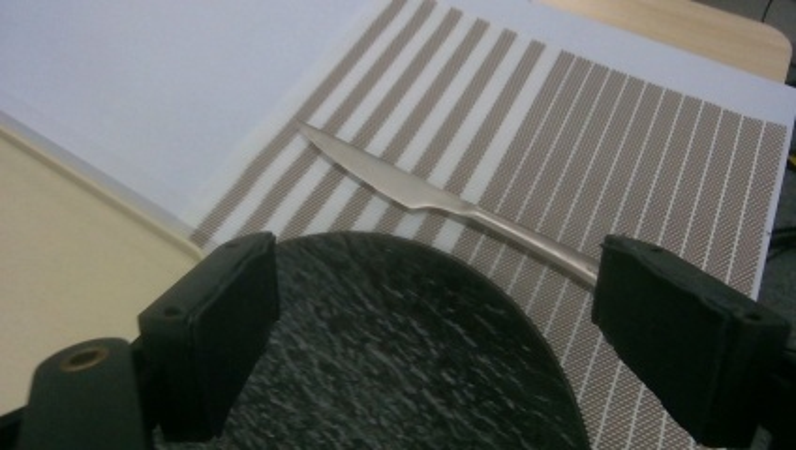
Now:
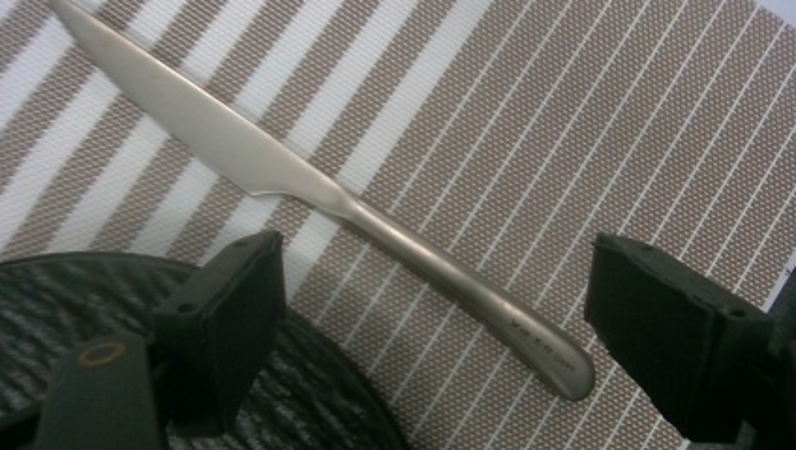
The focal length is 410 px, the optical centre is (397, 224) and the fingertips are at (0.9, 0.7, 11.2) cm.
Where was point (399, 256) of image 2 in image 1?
[505, 238]
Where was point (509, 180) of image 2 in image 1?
[565, 188]
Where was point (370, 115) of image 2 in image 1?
[475, 161]
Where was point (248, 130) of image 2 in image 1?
[406, 175]
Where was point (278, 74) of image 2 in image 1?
[421, 146]
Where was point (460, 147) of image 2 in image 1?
[531, 173]
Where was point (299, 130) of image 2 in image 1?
[436, 173]
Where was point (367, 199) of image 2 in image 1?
[481, 205]
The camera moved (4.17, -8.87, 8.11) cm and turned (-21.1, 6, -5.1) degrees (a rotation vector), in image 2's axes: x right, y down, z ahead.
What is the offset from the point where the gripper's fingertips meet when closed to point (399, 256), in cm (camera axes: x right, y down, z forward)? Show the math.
Same point in image 1: (505, 238)
Lens distortion: small
Corrected for the turn = (505, 238) rotated by (21.1, -6, 5.1) degrees = (469, 91)
Disparity in y = 91 − 256 = -165 px
Pixels from centre = 91 − 224 = -133 px
Depth = (focal length × move down − pixels from centre × move ahead) / disparity = (410 × (-8.87) − (-133) × 8.11) / (-165) = (-3636.7 − (-1078.63)) / (-165) = -2558.07 / (-165) = 15.5 cm
Right of the camera = (x − centre x) × depth / focal length = (399 − 397) × 15.5 / 410 = 0.1 cm
Down from the camera = (y − centre y) × depth / focal length = (256 − 224) × 15.5 / 410 = 1.2 cm
From the fingertips = (right, down, depth) − fingertips = (0.1, 1.2, 15.5) − (0.9, 0.7, 11.2) = (-0.8, 0.5, 4.3) cm
Is that point where the fingertips would close? no
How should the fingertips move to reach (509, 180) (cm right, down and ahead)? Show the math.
Same point in image 1: (565, 188)
Lens distortion: small
Corrected for the turn = (565, 188) rotated by (21.1, -6, 5.1) degrees = (540, 43)
Disparity in y = 43 − 180 = -137 px
Pixels from centre = 43 − 224 = -181 px
Depth = (focal length × move down − pixels from centre × move ahead) / disparity = (410 × (-8.87) − (-181) × 8.11) / (-137) = (-3636.7 − (-1467.91)) / (-137) = -2168.79 / (-137) = 15.8 cm
Right of the camera = (x − centre x) × depth / focal length = (509 − 397) × 15.8 / 410 = 4.3 cm
Down from the camera = (y − centre y) × depth / focal length = (180 − 224) × 15.8 / 410 = -1.7 cm
From the fingertips = (right, down, depth) − fingertips = (4.3, -1.7, 15.8) − (0.9, 0.7, 11.2) = (3.4, -2.4, 4.6) cm
Is that point where the fingertips would close? no
